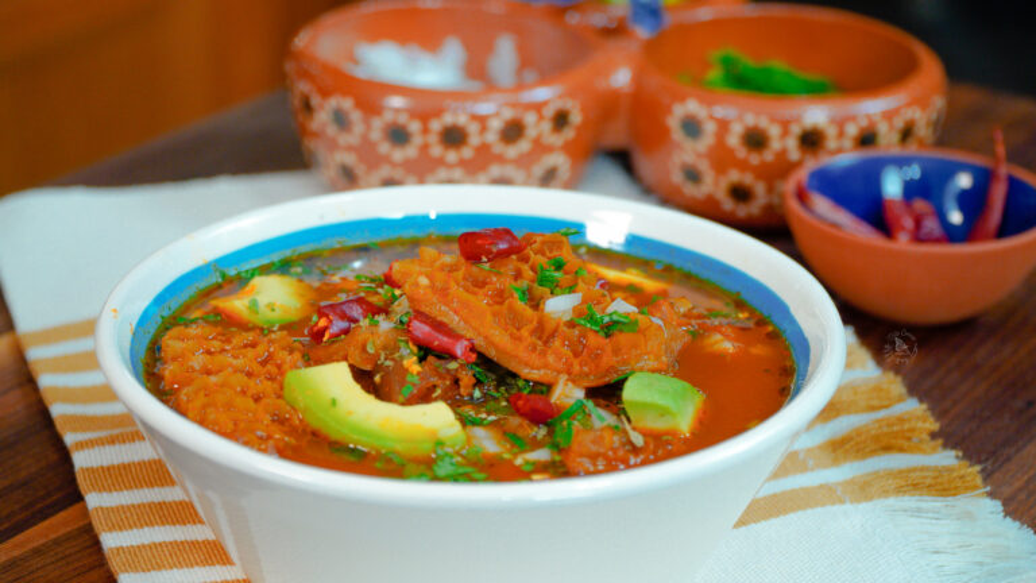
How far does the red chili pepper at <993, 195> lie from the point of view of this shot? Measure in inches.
24.6 inches.
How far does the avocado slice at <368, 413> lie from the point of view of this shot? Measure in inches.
16.6 inches.
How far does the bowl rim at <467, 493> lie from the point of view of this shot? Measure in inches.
14.9 inches.
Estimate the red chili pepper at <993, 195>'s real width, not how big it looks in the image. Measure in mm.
8 millimetres.
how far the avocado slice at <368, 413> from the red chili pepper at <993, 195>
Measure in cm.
31.1 centimetres.
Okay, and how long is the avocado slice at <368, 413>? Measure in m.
0.050 metres.
